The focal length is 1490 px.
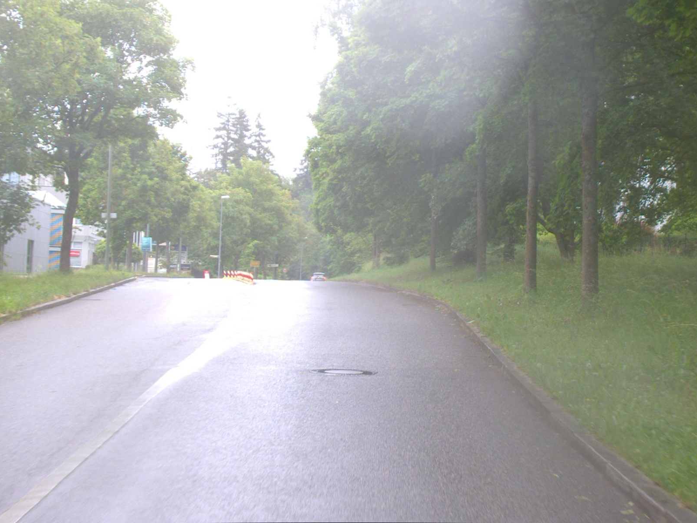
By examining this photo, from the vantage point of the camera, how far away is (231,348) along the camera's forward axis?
19.5 metres

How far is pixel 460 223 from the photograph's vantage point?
55068 millimetres

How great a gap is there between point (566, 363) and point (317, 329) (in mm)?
8205

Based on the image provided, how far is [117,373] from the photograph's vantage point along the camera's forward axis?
15953 millimetres

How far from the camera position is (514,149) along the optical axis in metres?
43.2

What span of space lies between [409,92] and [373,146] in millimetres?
11227

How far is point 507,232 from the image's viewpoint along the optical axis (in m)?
53.6

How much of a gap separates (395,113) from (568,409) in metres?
32.5

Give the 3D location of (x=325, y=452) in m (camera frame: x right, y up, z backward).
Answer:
(-0.16, -1.31, -10.36)

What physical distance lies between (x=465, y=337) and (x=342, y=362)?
5.30 metres

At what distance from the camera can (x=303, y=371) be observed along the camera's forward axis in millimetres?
16162

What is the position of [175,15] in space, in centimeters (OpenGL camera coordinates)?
(-619, 873, -5334)

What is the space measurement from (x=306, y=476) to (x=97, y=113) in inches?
1738

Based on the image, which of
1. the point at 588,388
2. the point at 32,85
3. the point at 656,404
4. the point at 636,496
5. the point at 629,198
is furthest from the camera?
the point at 32,85

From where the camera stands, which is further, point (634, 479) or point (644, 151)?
point (644, 151)

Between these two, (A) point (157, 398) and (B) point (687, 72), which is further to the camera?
(B) point (687, 72)

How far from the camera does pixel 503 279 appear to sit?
40065 mm

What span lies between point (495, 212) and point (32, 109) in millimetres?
13946

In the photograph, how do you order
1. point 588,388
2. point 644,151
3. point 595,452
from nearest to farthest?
point 595,452 → point 588,388 → point 644,151

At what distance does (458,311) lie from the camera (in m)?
30.6

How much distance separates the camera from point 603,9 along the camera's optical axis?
22100mm

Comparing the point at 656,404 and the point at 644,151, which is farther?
the point at 644,151

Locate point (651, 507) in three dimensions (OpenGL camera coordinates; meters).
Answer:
(1.70, -1.37, -8.40)
